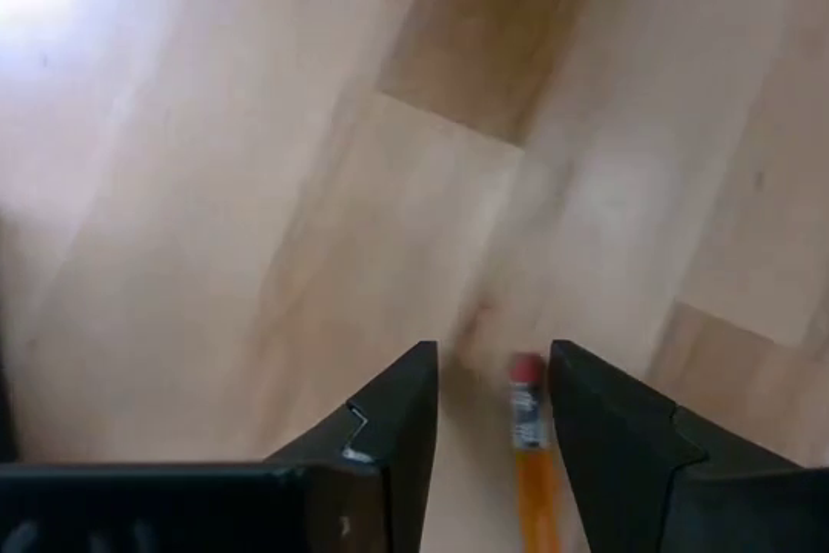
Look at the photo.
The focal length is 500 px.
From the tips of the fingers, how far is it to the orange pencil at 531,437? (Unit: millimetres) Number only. 16
